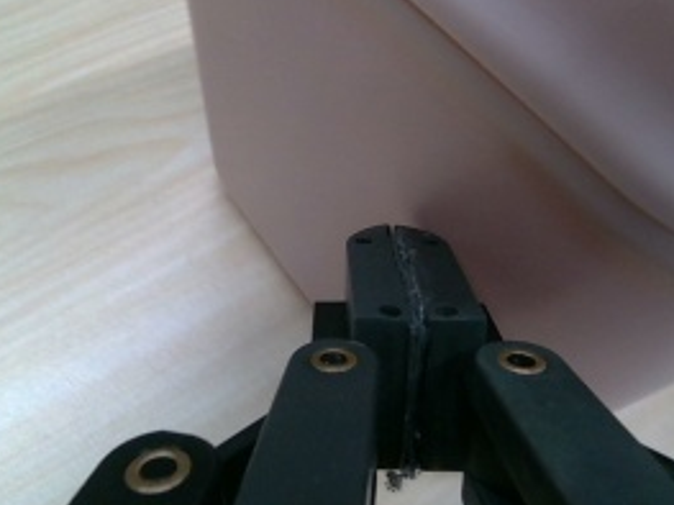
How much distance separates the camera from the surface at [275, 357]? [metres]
0.180
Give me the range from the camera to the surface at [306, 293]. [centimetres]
18.9
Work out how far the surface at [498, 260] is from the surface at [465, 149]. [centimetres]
1.9
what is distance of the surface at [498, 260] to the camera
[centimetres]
8.9
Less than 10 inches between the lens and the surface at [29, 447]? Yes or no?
yes
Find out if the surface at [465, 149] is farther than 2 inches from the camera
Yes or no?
yes
